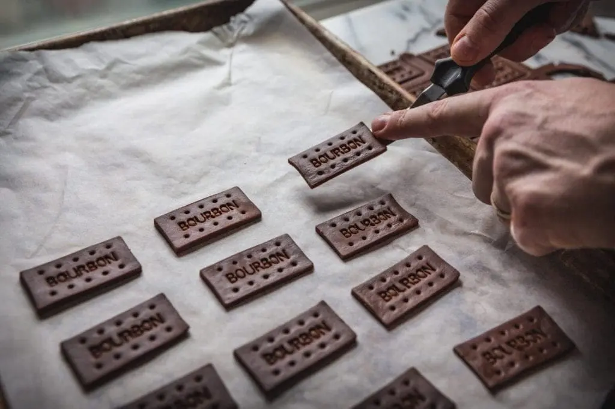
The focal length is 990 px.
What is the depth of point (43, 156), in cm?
57.6
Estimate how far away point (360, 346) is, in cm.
48.8
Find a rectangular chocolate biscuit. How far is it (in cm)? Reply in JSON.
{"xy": [123, 340], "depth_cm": 48.2}
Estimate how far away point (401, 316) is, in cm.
49.8
